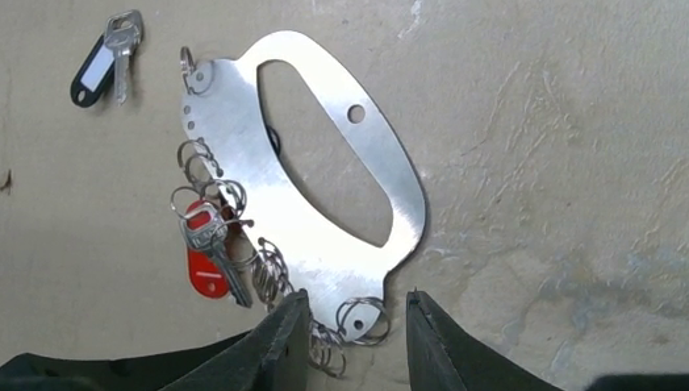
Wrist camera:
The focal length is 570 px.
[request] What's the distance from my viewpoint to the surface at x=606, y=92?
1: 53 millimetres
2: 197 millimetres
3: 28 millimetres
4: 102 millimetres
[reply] 2: 197 millimetres
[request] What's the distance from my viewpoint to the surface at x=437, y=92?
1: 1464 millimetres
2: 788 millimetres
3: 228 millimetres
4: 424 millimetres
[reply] 3: 228 millimetres
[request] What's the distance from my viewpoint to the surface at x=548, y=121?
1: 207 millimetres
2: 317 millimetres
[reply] 1: 207 millimetres
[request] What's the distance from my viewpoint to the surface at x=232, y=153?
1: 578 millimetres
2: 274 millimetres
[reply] 2: 274 millimetres
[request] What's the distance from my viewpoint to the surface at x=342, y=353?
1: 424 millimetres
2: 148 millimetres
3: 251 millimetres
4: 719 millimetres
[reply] 3: 251 millimetres
